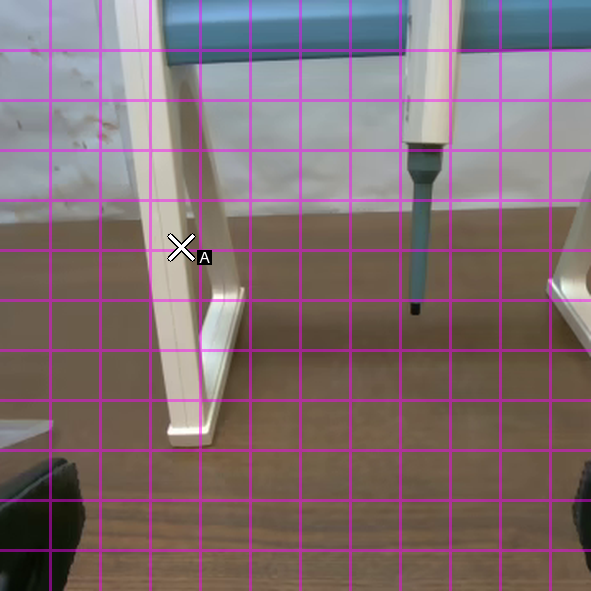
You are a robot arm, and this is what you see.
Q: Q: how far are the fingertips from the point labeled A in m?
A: about 0.213 m
